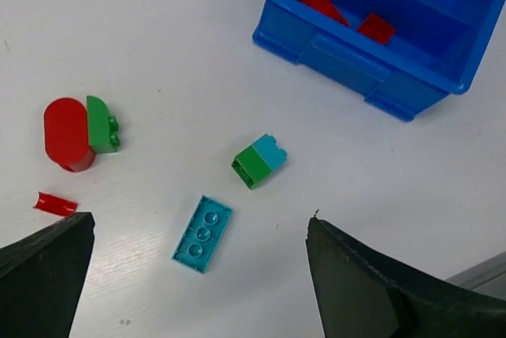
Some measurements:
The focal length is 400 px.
Q1. Right or left: which direction should I push the bright blue compartmented plastic tray at (436, 56) to widen its gap from the photo's centre line?
Options: right | left
A1. right

Q2. Viewed in portrait after an anticlockwise quarter-turn, does the small green square plastic brick at (103, 124) lie toward the top or bottom?
Options: top | bottom
A2. bottom

Q3. If the gripper sweeps from the far right of the camera view to the far left, does it pass the small green square plastic brick at (103, 124) after or before passing its current position?
Options: after | before
A3. after

